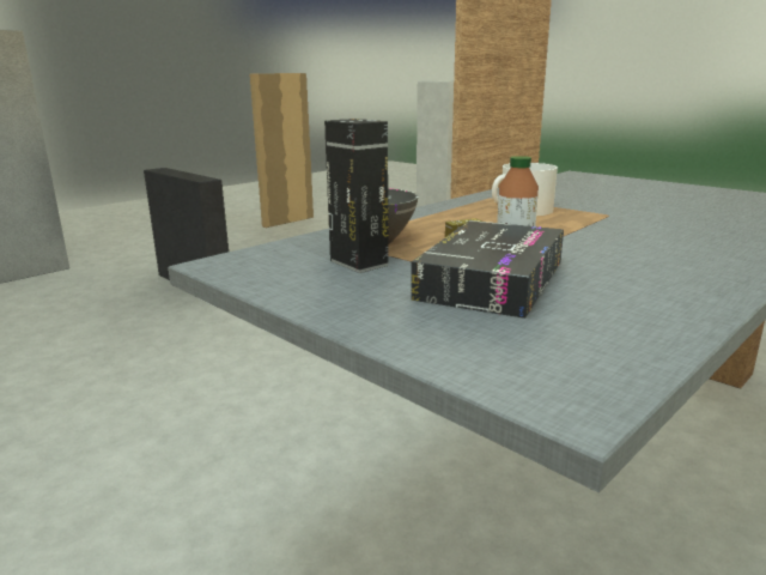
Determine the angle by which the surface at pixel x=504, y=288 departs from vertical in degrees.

0 degrees.

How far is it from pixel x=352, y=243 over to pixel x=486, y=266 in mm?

207 millimetres.

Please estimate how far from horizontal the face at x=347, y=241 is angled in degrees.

90 degrees.

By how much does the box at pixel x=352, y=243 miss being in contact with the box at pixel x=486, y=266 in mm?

80 millimetres.

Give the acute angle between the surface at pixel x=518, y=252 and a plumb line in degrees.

90 degrees.

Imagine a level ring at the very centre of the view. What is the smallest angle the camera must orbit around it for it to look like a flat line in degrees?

20 degrees.

